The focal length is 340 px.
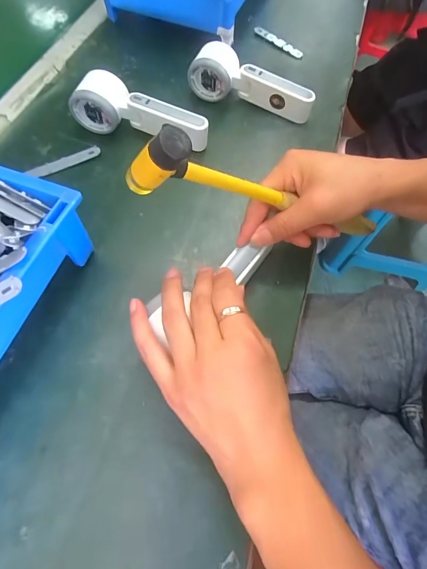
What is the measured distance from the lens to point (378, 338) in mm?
429

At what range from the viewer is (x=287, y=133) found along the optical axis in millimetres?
436

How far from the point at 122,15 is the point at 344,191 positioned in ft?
1.606

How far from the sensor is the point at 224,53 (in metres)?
0.424

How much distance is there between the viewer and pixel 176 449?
0.994 feet

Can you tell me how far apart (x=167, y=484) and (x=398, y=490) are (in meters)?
0.247

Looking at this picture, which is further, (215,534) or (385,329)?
(385,329)

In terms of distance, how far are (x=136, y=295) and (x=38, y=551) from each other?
0.652 ft

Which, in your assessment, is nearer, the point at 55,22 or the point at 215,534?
the point at 215,534

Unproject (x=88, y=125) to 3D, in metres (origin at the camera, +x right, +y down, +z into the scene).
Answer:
(-0.157, -0.203, 0.418)

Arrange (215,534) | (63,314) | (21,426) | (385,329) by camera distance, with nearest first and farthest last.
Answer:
1. (215,534)
2. (21,426)
3. (63,314)
4. (385,329)

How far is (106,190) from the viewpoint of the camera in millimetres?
398

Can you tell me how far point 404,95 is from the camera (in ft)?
2.044

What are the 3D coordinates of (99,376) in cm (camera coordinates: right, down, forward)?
(-10.1, 7.8, 32.5)

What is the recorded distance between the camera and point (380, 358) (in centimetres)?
42.9

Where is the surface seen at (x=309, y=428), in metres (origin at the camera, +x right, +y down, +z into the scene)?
(0.121, 0.174, 0.453)

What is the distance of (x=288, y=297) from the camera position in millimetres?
350

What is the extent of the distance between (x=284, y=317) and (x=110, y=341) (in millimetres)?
168

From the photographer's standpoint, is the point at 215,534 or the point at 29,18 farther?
the point at 29,18

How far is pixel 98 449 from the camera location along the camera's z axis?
30.5cm

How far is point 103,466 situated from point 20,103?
1.453ft

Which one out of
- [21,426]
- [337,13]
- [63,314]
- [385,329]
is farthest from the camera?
[337,13]

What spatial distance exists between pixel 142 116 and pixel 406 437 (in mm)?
482
